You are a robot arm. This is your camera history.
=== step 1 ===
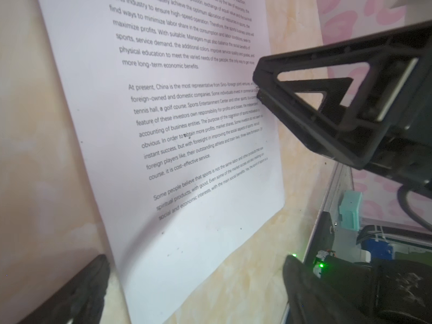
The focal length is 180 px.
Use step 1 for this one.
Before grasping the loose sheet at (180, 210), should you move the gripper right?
Nope.
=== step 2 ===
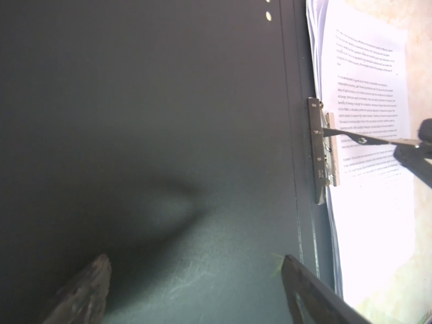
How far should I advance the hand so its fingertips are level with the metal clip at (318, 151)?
102 mm.
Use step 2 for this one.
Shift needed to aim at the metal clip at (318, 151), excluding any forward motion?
124 mm right, 14 mm up.
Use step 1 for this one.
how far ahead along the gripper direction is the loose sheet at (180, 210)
40 mm.
